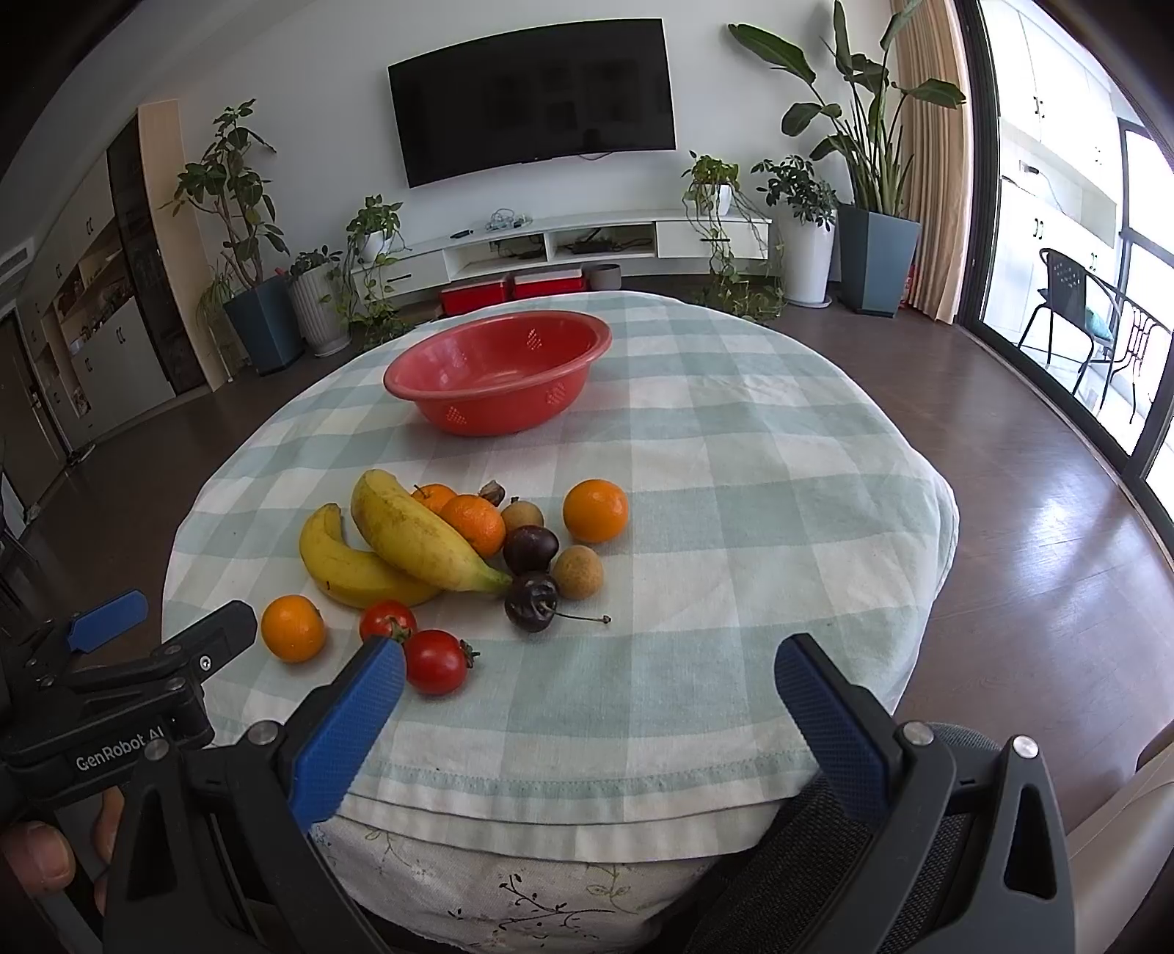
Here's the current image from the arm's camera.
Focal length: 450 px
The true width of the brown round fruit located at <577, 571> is 2.5 centimetres.
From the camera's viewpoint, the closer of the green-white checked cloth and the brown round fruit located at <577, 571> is the brown round fruit.
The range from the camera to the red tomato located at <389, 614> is 20.4 centimetres.
